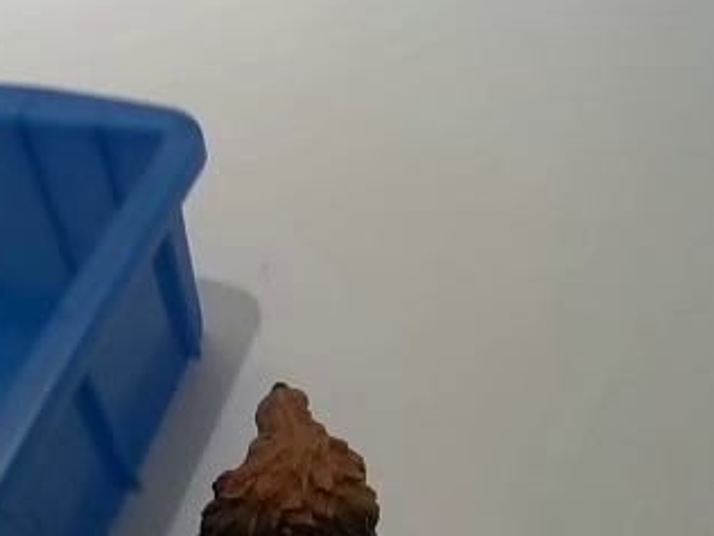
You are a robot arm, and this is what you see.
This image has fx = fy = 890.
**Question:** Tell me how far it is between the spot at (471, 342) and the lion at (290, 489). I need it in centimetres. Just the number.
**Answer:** 12.0

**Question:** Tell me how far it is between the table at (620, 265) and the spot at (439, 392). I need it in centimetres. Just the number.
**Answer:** 7.5

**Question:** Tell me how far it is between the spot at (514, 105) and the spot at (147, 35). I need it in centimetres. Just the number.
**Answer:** 15.9

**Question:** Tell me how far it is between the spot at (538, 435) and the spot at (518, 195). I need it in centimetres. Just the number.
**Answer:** 9.6

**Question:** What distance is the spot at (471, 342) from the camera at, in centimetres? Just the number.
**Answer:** 26.7

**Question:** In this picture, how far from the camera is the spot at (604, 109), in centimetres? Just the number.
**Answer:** 34.1

